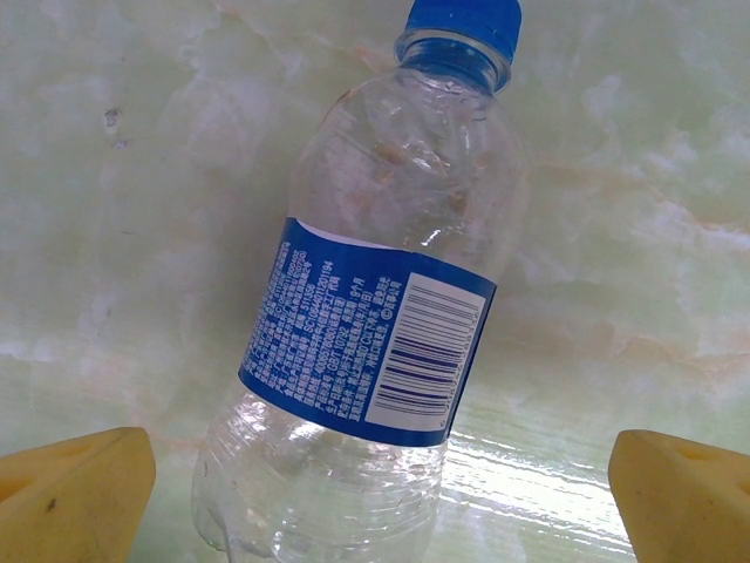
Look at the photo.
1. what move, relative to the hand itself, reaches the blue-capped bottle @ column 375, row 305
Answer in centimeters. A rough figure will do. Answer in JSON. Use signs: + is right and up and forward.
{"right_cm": 0, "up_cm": 2, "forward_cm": 1}
